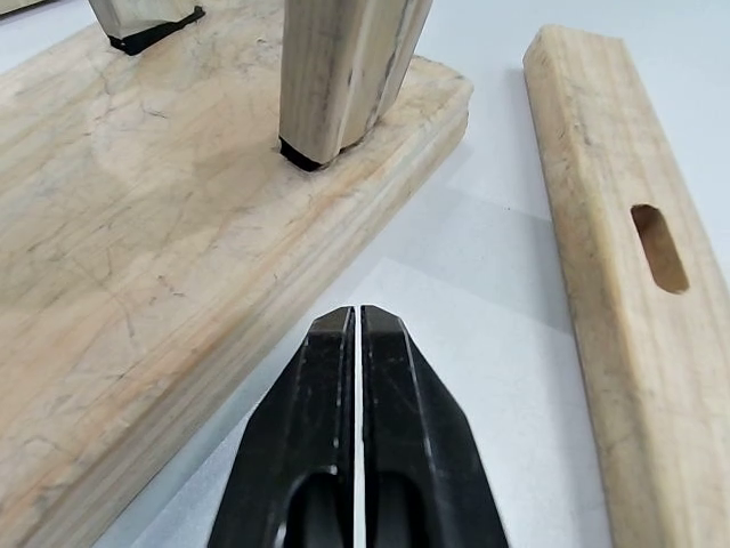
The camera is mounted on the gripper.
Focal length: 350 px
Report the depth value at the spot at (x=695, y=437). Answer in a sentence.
That's 8.0 centimeters.

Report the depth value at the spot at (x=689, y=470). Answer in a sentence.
That's 7.8 centimeters.

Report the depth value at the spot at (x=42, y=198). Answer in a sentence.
That's 11.3 centimeters.

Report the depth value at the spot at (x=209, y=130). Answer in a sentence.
That's 12.4 centimeters.

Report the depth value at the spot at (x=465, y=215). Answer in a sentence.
That's 13.8 centimeters.

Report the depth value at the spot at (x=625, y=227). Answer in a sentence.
That's 10.8 centimeters.

